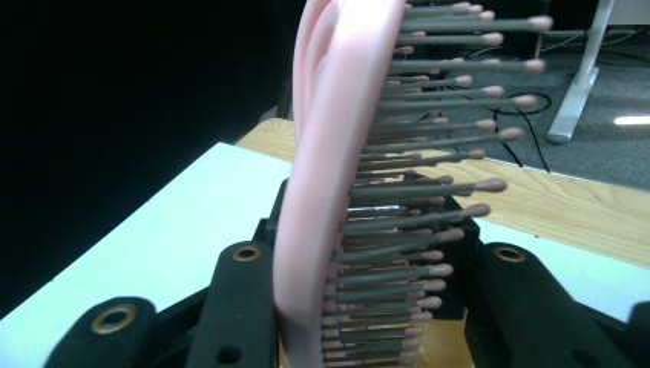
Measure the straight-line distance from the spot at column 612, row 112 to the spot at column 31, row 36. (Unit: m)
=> 1.748 m
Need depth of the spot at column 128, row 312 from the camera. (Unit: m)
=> 0.059 m
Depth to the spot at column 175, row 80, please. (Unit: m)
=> 1.101 m
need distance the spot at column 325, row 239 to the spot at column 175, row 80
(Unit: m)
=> 1.207 m
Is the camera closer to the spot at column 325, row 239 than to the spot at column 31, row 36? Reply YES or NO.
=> YES
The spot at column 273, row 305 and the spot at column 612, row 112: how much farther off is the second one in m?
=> 1.102 m
